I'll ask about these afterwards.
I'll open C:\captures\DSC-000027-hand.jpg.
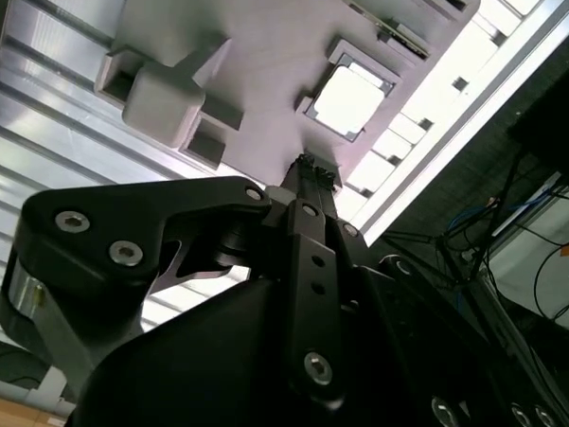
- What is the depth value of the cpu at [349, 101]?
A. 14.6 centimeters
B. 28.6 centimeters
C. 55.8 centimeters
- B
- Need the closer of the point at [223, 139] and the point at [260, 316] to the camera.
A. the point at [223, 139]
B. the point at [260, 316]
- B
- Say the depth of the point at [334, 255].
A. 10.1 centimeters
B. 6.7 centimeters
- A
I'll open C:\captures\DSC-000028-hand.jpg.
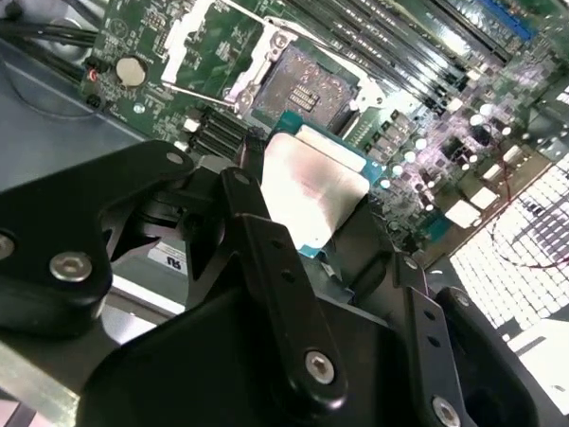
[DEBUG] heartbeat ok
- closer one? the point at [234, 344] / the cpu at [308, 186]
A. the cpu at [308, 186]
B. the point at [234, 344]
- B
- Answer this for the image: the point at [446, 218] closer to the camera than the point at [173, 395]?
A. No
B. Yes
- A
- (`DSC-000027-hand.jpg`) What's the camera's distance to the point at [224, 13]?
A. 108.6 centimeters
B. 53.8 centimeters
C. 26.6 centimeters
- C
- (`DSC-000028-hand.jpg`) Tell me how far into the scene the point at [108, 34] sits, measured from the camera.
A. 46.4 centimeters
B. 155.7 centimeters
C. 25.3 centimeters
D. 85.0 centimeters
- C
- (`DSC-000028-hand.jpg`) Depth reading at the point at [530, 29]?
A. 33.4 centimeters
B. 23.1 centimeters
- B
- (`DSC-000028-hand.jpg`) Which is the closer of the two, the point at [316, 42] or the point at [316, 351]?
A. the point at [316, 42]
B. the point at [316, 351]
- B
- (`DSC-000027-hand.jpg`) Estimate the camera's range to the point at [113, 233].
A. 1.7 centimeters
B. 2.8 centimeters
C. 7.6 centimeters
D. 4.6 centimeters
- C
